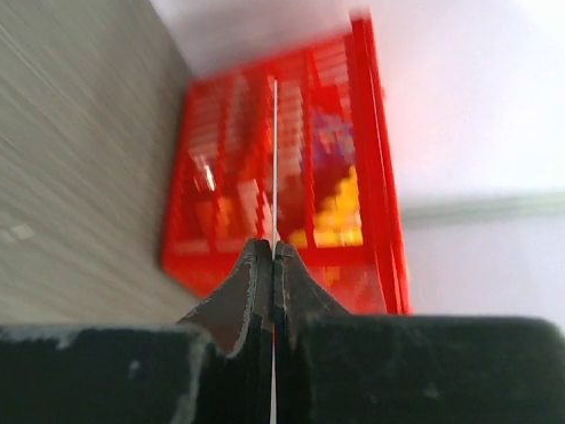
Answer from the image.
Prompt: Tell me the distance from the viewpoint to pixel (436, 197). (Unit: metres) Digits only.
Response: 0.953

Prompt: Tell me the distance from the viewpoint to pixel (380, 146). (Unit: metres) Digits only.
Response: 0.412

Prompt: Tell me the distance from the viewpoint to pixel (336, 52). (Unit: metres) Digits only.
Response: 0.513

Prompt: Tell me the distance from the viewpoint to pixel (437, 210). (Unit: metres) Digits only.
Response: 0.976

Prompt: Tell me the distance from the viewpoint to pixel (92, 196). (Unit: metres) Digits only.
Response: 0.365

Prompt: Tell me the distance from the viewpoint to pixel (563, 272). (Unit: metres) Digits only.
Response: 0.862

